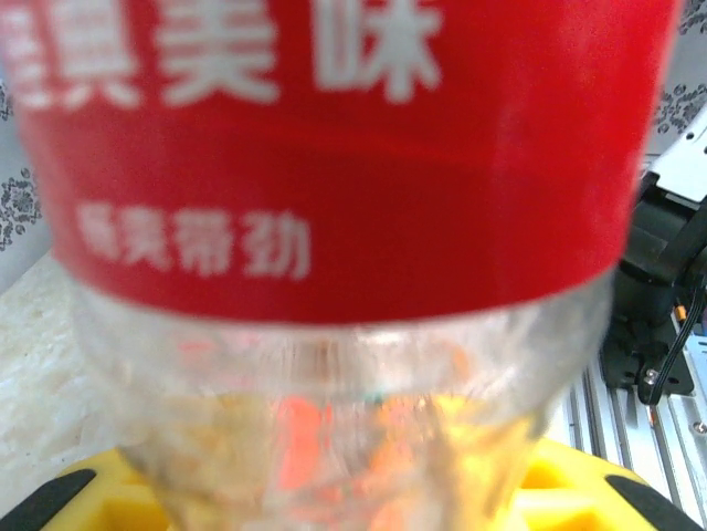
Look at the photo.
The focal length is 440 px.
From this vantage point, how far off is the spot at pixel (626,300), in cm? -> Its depth is about 41.5cm.
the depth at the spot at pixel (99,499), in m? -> Somewhere near 0.056m.
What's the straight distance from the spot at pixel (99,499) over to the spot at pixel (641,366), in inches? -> It comes to 18.1in.
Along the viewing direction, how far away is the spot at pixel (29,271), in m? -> Looks like 0.618m.
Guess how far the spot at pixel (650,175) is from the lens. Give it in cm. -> Roughly 35.5cm.
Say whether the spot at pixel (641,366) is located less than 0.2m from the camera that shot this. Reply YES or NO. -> NO
